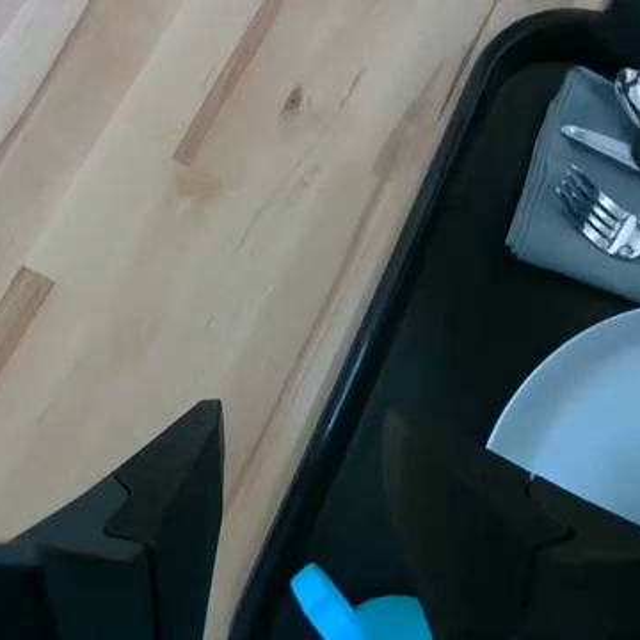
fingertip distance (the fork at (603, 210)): 31 cm.
